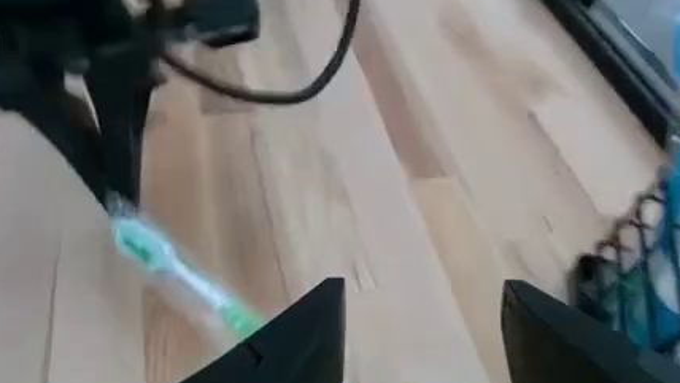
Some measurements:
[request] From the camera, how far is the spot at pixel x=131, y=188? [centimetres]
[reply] Estimated at 25.7 centimetres.
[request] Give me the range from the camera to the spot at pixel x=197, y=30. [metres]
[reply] Looks like 0.244 metres.
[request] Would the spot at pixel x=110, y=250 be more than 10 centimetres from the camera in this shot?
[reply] yes
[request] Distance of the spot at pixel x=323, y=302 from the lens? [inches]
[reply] That's 3.6 inches.
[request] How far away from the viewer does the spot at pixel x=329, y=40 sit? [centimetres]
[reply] 45.9 centimetres or so.
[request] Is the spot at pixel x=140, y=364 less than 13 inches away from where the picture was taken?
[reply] yes
